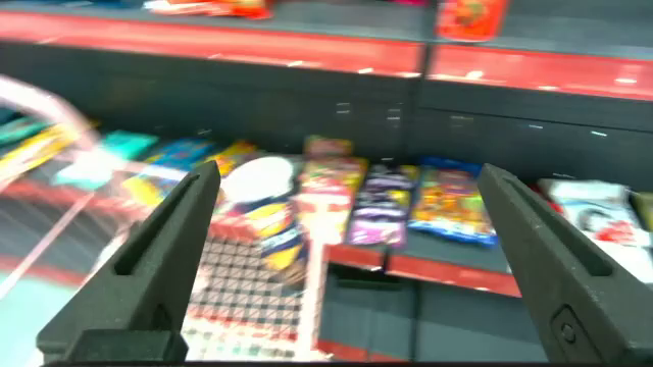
estimated 3D distance, the blurred cylindrical can at (267, 213) to the surface at (448, 238):
439 millimetres
estimated 3D distance, the surface at (141, 90) to the surface at (61, 25):
407 millimetres
estimated 3D distance, the surface at (585, 298) to the surface at (88, 314):
106 millimetres
estimated 3D distance, the surface at (165, 161) to the surface at (451, 20):
754 millimetres
